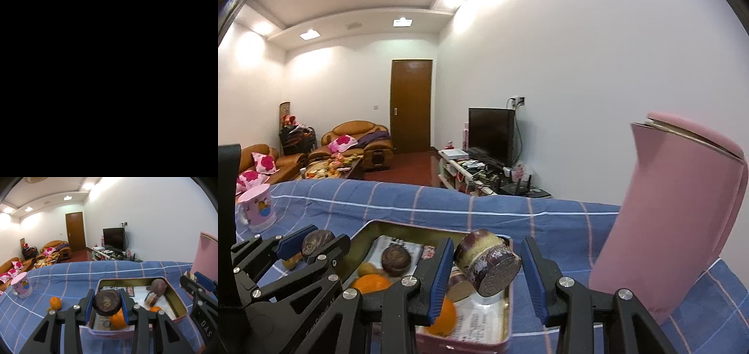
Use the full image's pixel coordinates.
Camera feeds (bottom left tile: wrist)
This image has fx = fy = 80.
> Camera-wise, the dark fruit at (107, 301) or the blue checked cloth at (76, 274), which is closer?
The dark fruit
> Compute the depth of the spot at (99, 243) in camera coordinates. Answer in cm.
Approx. 281.7 cm
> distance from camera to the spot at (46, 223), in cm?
Approx. 281.6 cm
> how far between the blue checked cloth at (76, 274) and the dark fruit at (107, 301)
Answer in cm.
Approx. 21.7 cm
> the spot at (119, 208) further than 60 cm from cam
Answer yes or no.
Yes
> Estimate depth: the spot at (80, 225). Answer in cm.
Approx. 372.0 cm
